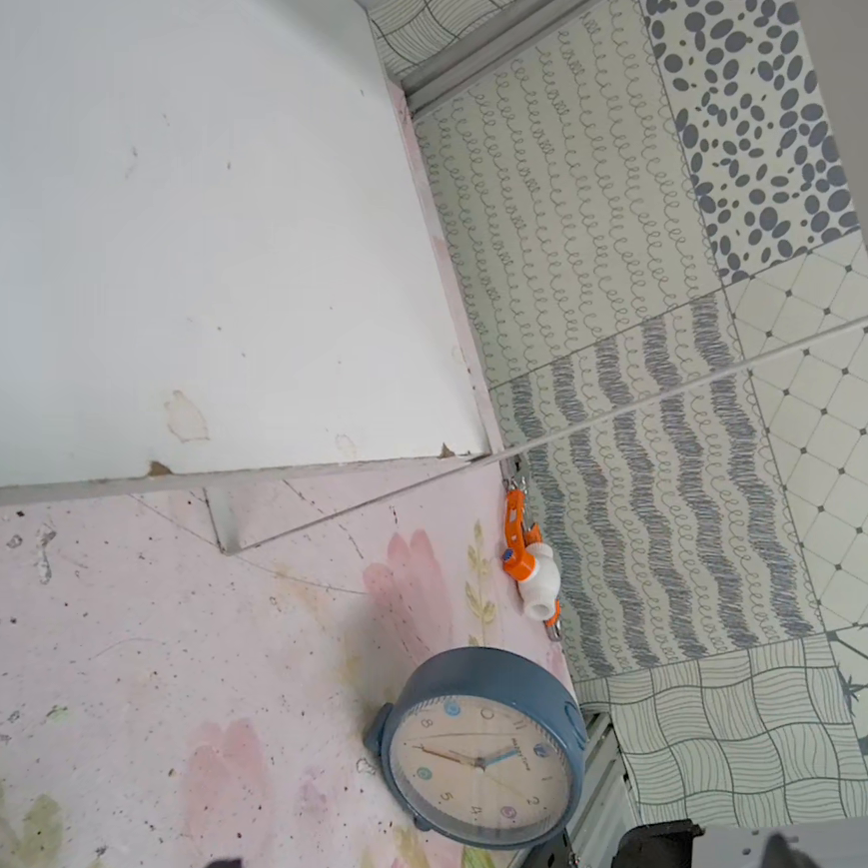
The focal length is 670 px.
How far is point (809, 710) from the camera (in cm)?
72.2
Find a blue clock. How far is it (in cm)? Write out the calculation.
Position in the image: (477, 741)
Opposite edges: (381, 711), (581, 780)
Size in the image = sqrt((581 - 381)^2 + (780 - 711)^2) = 212 px
Actual size: about 12.4 cm
Distance from the camera = focal length * actual size / size in the image = 670 * 12.4 / 212 = 39.2 cm
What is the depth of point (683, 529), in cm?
75.3
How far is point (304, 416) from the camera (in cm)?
19.1
